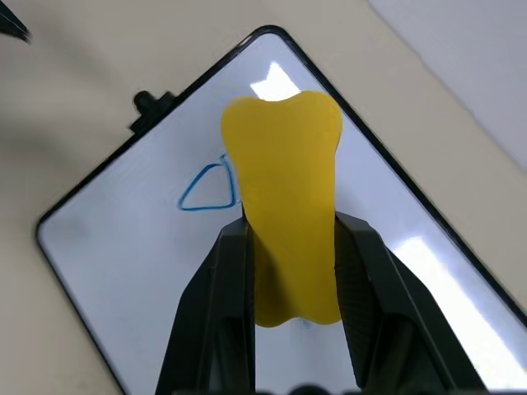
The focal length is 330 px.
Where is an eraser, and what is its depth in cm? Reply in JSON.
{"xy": [284, 222], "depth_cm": 9.0}
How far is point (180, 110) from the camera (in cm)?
20.2
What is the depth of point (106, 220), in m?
0.206
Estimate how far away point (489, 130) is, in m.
0.188
